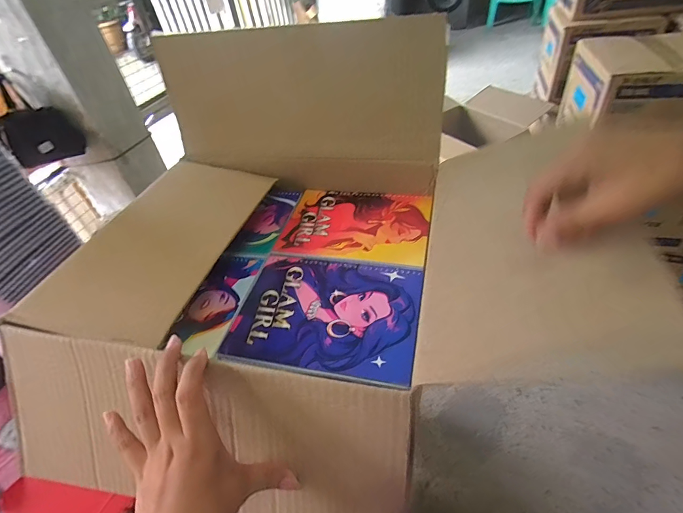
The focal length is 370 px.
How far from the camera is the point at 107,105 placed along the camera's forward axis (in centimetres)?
161.9

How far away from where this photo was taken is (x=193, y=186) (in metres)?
0.553

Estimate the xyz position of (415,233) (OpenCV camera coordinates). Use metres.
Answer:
(0.097, -0.030, 0.478)

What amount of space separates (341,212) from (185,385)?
0.320 metres

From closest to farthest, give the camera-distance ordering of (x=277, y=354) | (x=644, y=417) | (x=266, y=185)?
(x=277, y=354)
(x=266, y=185)
(x=644, y=417)

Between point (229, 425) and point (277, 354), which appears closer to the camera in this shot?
point (229, 425)

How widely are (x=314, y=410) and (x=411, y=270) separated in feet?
0.665

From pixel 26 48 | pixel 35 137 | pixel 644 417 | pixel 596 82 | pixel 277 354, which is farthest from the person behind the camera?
pixel 35 137

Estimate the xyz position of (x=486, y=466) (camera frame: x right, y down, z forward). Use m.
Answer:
(0.478, 0.694, 1.205)

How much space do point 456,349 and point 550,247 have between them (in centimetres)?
10.5

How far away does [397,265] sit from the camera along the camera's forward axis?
0.438 m

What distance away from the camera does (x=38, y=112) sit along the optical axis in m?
1.515

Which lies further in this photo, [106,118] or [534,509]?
[106,118]

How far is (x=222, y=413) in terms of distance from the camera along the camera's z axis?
320 millimetres

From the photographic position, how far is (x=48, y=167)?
173.4cm

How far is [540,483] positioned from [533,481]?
0.022 m

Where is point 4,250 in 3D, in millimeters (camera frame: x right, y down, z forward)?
(-657, -11, 712)

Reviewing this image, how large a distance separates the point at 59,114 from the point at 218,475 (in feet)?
6.119

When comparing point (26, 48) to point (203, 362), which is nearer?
point (203, 362)

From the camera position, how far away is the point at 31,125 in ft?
4.974

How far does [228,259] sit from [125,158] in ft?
5.220

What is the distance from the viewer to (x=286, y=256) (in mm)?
474

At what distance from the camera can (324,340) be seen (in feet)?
1.227
